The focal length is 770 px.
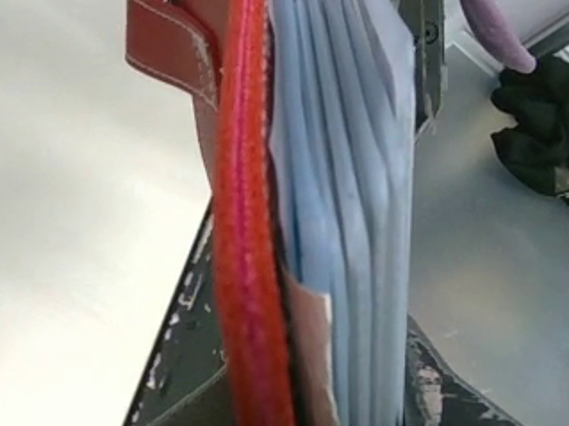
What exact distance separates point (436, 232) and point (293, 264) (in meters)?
0.689

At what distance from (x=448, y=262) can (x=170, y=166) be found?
0.300m

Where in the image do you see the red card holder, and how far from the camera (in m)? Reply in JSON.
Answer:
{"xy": [239, 118], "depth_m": 0.082}

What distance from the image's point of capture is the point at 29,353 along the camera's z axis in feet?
1.553

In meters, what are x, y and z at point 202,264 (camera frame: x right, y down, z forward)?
(-0.059, 0.038, 0.575)

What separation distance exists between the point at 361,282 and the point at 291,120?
1.9 cm

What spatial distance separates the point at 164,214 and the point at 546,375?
17.29 inches

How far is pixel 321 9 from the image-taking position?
89mm

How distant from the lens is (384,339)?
0.277 feet

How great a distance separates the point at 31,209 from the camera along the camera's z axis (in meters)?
0.511

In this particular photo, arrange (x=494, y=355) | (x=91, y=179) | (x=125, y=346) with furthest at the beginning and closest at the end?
(x=494, y=355) → (x=91, y=179) → (x=125, y=346)

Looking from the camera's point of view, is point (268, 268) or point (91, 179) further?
point (91, 179)

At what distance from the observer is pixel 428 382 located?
102mm

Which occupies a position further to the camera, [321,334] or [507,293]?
[507,293]

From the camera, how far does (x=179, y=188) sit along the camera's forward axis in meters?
0.589

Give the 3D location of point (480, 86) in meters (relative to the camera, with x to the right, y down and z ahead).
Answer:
(0.237, -0.152, 0.914)

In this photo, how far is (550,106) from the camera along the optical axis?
0.878 m

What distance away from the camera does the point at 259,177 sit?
0.080 metres
